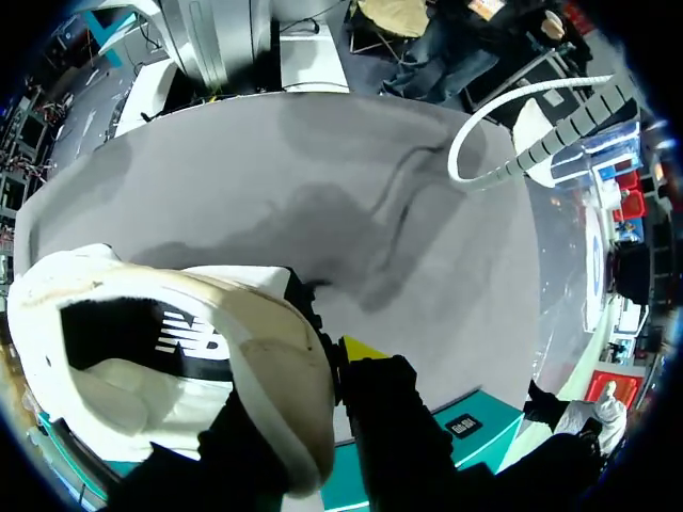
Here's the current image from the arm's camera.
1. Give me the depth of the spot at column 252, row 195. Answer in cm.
29.4
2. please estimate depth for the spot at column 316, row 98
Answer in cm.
32.1
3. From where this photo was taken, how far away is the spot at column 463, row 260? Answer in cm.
35.8
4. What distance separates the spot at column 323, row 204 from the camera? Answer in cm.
31.4
